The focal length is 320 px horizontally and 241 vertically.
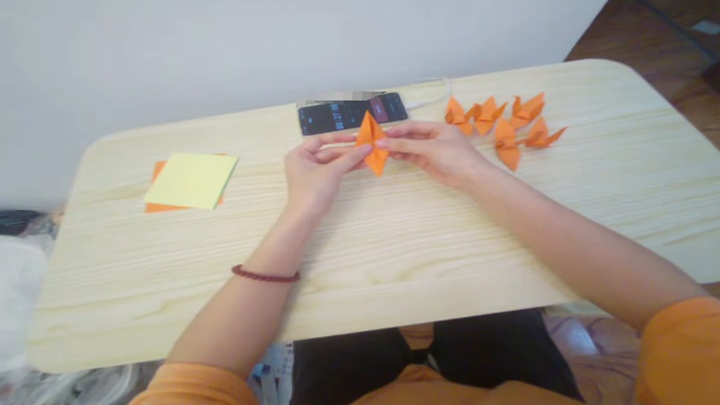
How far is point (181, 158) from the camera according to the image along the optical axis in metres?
0.424

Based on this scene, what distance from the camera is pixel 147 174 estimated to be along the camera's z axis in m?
0.418

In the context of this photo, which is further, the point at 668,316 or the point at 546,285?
the point at 546,285

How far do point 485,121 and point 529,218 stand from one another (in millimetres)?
192

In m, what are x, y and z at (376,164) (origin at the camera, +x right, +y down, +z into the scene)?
(0.018, -0.053, 0.329)

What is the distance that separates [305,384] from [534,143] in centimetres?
50.2

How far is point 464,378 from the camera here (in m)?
0.428

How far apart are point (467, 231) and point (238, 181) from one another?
28.6 centimetres

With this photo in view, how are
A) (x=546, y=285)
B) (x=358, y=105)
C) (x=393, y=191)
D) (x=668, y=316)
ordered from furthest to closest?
(x=358, y=105), (x=393, y=191), (x=546, y=285), (x=668, y=316)

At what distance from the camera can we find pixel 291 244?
295 millimetres

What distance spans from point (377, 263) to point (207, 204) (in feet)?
0.745

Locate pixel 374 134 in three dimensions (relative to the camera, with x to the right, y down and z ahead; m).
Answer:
(0.015, -0.093, 0.319)

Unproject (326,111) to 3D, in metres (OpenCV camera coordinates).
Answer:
(-0.046, -0.168, 0.431)

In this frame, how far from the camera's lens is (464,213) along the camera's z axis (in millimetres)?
350

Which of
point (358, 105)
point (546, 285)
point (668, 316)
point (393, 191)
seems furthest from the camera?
point (358, 105)

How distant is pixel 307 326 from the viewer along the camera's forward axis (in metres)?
0.311

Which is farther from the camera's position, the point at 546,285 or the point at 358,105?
the point at 358,105

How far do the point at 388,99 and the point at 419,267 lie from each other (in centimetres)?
29.2

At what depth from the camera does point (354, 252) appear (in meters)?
0.343

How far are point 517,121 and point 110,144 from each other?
55.4 centimetres

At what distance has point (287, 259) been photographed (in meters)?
0.295

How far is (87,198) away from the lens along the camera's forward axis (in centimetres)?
40.9
